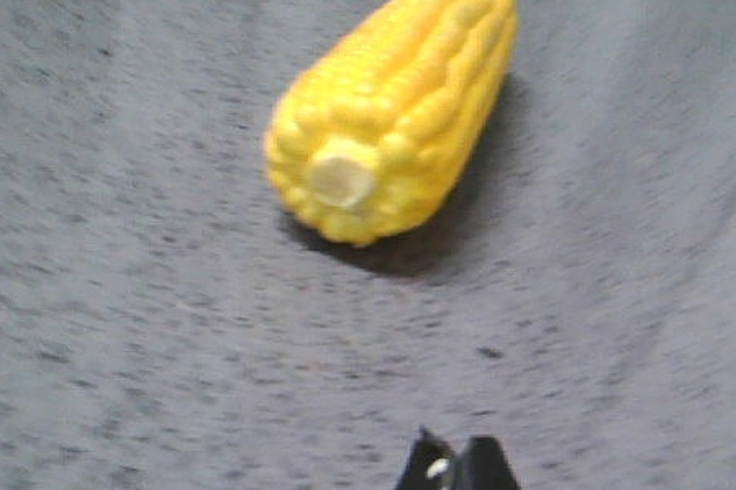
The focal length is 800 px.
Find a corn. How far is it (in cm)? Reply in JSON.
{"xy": [376, 128], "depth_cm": 18.9}
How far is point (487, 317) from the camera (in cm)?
21.3
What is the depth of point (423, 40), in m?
0.220
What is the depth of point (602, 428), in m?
0.192
